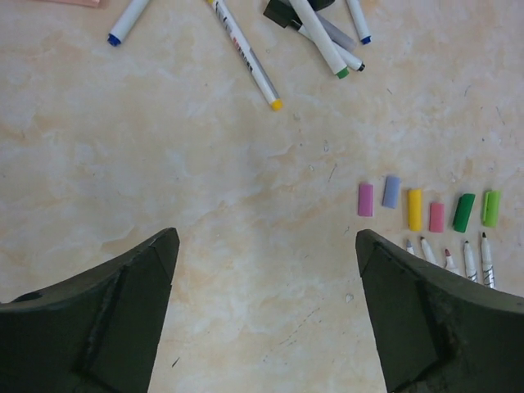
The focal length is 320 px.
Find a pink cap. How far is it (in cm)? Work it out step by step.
Position in the image: (435, 208)
Edges: (436, 202), (436, 232)
Span in the image = 232 - 202 = 30 px
Actual span ≈ 3.0 cm
Distance = focal length · actual span / span in the image = 320 · 3.0 / 30 = 32.0 cm
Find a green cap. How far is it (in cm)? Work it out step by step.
Position in the image: (464, 206)
Edges: (457, 231), (468, 193)
Span in the image = √((468 - 457)² + (231 - 193)²) = 40 px
Actual span ≈ 4.2 cm
Distance = focal length · actual span / span in the image = 320 · 4.2 / 40 = 33.6 cm
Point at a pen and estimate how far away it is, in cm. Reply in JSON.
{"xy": [242, 47], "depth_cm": 26.3}
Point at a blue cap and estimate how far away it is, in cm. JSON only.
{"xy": [111, 38], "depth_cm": 23.5}
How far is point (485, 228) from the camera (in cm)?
35.7
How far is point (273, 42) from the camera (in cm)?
28.0
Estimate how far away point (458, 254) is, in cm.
34.5
